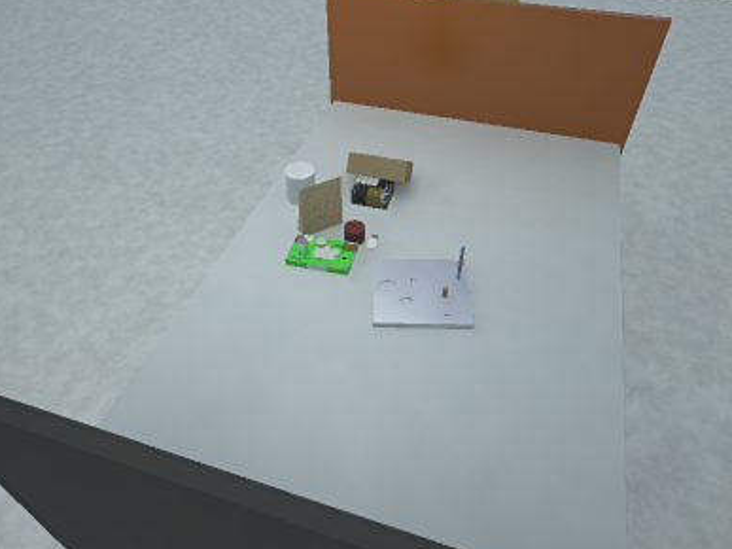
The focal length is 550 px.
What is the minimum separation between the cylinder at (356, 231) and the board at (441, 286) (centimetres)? 5.4
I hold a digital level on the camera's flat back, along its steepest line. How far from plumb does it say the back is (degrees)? 45
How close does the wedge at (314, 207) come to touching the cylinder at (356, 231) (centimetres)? 3.2
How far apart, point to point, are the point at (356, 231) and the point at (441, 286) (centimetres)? 18.6
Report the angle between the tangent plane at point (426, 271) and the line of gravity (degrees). 90
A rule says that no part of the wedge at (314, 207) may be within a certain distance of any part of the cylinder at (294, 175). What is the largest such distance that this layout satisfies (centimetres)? 5.9
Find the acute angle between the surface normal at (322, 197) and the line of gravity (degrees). 90
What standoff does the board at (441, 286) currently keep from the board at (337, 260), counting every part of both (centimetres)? 3.5
